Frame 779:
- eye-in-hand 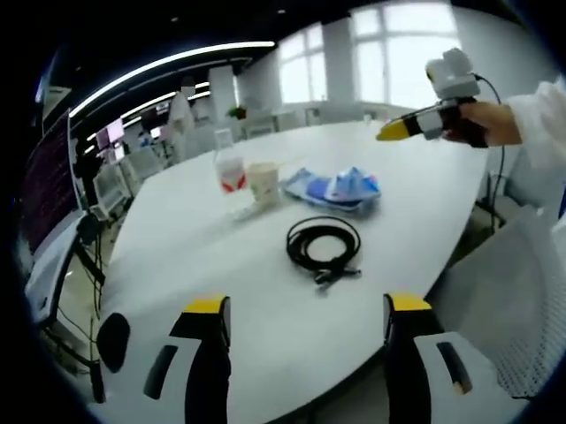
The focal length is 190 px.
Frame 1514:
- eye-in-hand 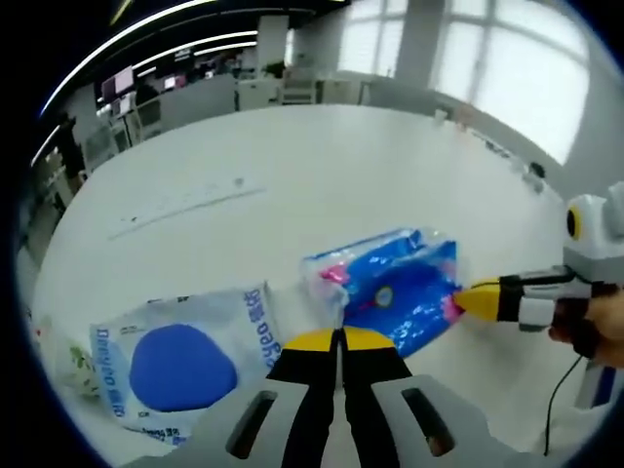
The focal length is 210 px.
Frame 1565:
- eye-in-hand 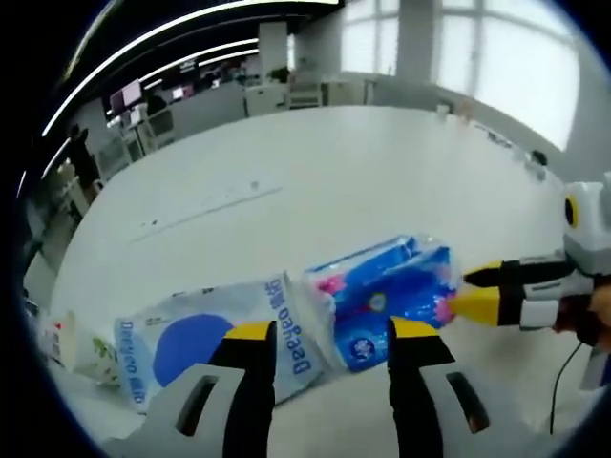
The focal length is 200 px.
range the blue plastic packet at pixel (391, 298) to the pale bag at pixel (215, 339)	6.3 inches
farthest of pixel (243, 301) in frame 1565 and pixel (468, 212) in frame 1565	pixel (468, 212) in frame 1565
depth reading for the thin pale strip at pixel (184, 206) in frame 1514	9.7 inches
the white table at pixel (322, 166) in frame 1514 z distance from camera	13.5 inches
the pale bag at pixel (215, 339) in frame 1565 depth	5.5 inches
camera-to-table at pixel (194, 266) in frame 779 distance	10.6 inches
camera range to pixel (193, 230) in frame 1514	8.6 inches
